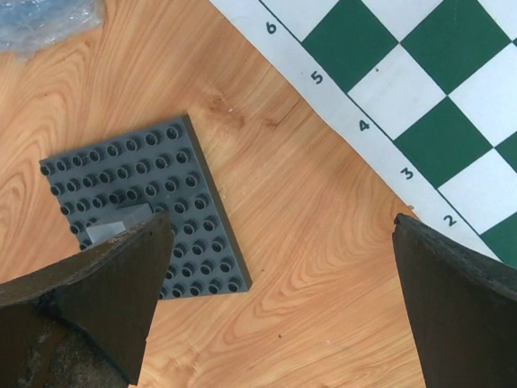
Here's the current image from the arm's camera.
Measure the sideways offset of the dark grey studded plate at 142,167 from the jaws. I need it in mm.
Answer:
94 to the left
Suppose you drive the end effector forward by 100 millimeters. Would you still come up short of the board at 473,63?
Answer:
No.
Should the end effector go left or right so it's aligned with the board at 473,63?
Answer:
right
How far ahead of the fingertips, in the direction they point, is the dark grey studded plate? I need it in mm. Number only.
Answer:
85
